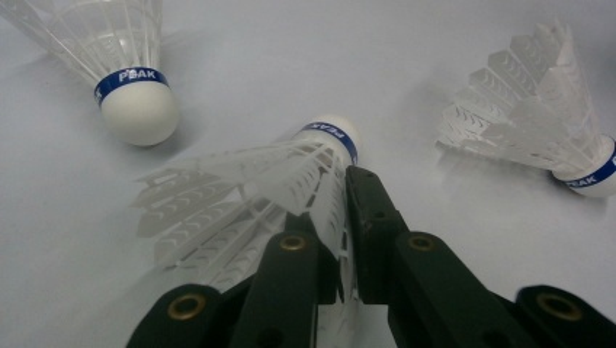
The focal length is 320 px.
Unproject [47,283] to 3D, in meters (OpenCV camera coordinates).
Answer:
(-0.078, 0.033, 0.093)

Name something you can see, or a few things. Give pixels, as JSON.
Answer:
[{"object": "shuttlecock", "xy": [291, 180]}]

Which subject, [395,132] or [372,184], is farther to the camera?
[395,132]

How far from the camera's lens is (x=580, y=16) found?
10.82 inches

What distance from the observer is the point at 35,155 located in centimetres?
11.6

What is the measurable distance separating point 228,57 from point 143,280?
0.12 metres

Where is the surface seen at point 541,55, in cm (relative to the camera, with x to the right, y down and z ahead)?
(9.8, -5.0, 13.2)

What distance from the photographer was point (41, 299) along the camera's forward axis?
0.09m

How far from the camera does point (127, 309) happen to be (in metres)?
0.09

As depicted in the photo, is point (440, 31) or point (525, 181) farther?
point (440, 31)

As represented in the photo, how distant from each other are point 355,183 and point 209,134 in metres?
0.07

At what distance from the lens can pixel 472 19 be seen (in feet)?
0.79

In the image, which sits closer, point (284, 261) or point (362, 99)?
point (284, 261)

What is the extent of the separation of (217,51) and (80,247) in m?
0.11

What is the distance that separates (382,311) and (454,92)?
0.14 meters

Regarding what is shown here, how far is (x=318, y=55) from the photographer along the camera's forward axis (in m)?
0.18

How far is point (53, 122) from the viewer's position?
12.5 centimetres

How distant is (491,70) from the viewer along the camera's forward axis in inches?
6.26
